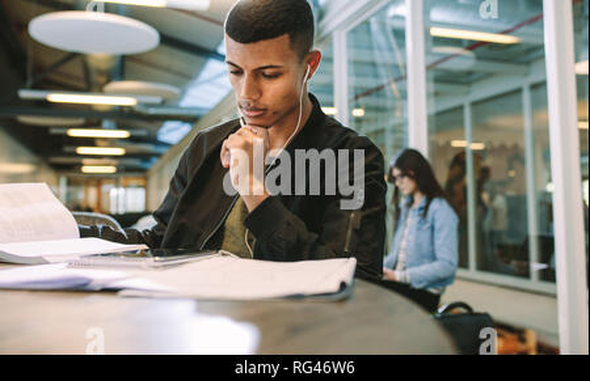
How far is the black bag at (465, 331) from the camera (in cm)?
116.5
